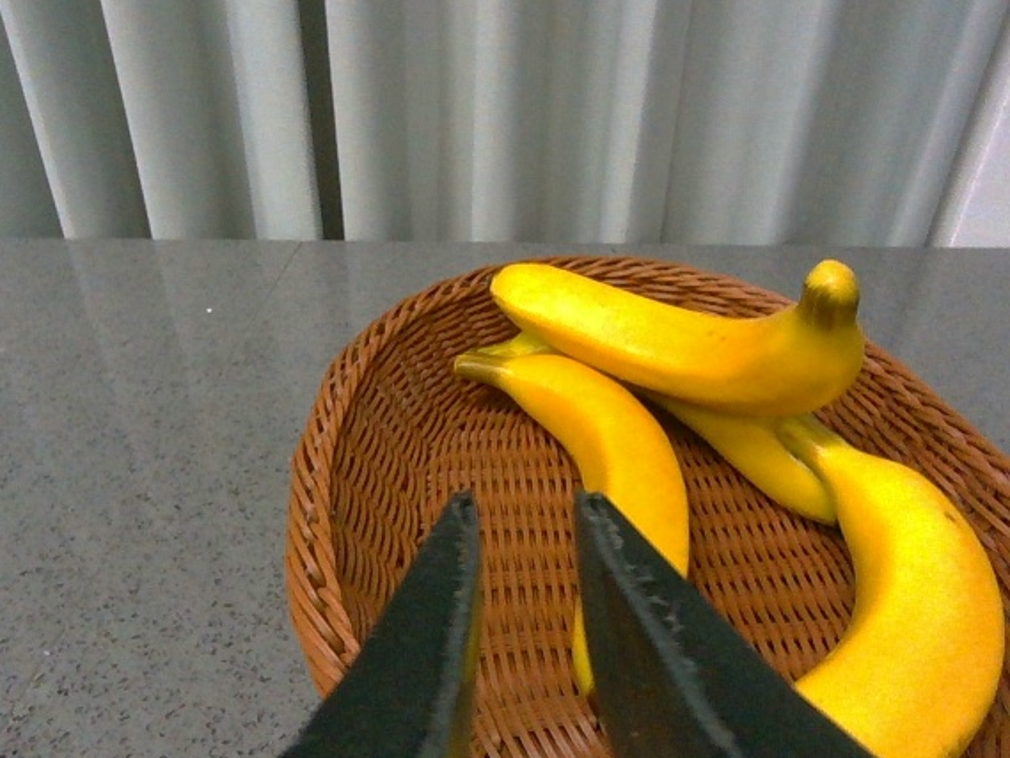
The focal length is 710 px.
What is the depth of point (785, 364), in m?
0.26
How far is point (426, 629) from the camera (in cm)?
6.8
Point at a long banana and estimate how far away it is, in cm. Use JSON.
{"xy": [622, 451], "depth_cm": 28.7}
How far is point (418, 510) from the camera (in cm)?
31.1
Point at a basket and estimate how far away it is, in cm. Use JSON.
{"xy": [400, 434], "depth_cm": 33.6}
